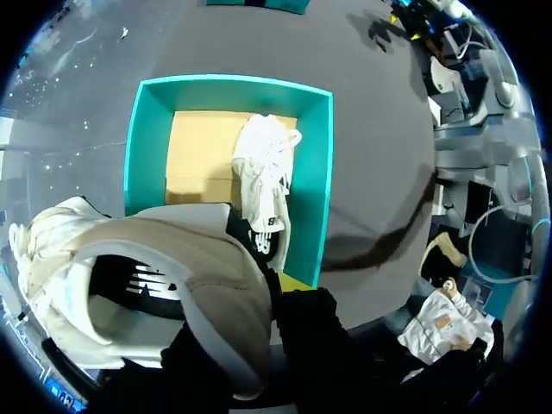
Q1. What is the true 3D distance from the spot at pixel (x=266, y=253) to the spot at pixel (x=136, y=183)? Round it.
A1. The spot at pixel (x=266, y=253) and the spot at pixel (x=136, y=183) sit about 26 cm from each other.

Q2. Camera distance of the spot at pixel (x=131, y=141)? Round it.
A2. From the viewpoint of this photo, the spot at pixel (x=131, y=141) is 19 cm away.

Q3. Depth estimate for the spot at pixel (x=136, y=183), please. Round it.
A3. Along the camera's viewing axis, the spot at pixel (x=136, y=183) is 22 cm out.

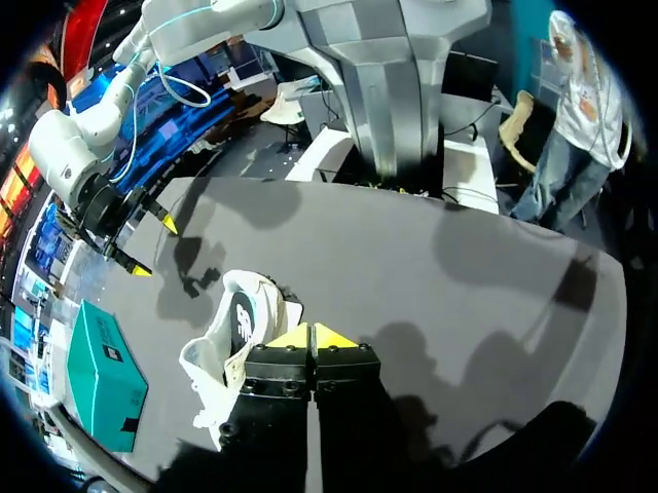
Q4. What is the true 3D distance from the spot at pixel (x=395, y=381) to the spot at pixel (x=197, y=399)? Round it.
A4. The spot at pixel (x=395, y=381) and the spot at pixel (x=197, y=399) sit about 34 cm from each other.

Q5. Camera distance of the spot at pixel (x=395, y=381)? Round it.
A5. From the viewpoint of this photo, the spot at pixel (x=395, y=381) is 23 cm away.

Q6. Depth estimate for the spot at pixel (x=344, y=147), please. Round it.
A6. Along the camera's viewing axis, the spot at pixel (x=344, y=147) is 90 cm out.

